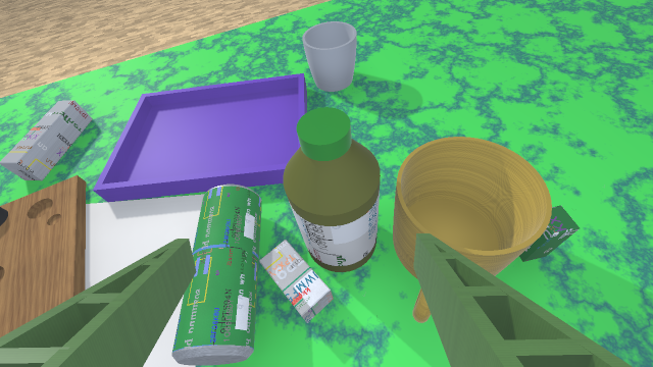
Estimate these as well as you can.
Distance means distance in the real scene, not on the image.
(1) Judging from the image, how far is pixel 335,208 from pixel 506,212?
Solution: 153 mm
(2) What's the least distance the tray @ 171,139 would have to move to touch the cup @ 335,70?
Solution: 9 mm
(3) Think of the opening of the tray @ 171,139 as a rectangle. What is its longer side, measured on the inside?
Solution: 212 mm
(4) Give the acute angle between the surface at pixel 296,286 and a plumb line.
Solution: 90 deg
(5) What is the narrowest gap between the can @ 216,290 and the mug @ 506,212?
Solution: 111 mm
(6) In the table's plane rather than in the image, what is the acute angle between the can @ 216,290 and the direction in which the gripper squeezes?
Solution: 86 deg
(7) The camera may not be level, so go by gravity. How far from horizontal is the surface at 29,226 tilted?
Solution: 0 deg
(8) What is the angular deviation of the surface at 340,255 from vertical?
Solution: 0 deg
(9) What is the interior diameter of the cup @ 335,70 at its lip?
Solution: 62 mm
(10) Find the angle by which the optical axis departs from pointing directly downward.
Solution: 37 deg
